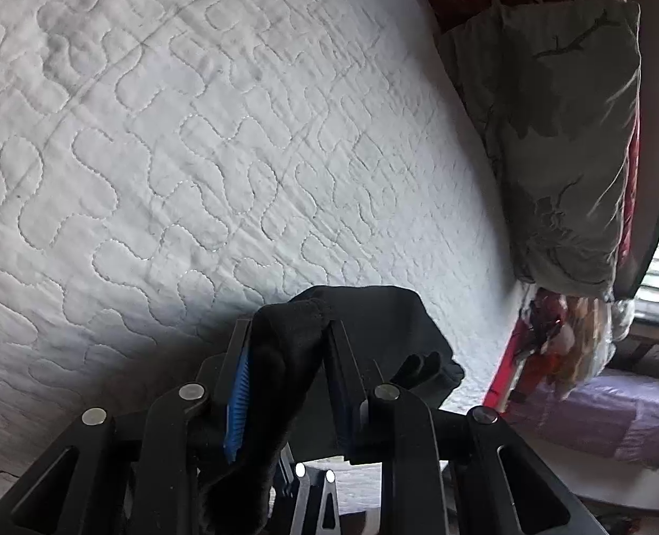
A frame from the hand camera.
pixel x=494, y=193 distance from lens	468 mm.
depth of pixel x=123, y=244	111 mm.
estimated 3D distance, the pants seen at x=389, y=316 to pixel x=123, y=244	190 mm.
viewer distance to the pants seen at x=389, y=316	244 mm.
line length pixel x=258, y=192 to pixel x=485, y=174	387 mm.
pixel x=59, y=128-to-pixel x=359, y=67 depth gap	120 mm.
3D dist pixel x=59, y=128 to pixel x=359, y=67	196 mm.
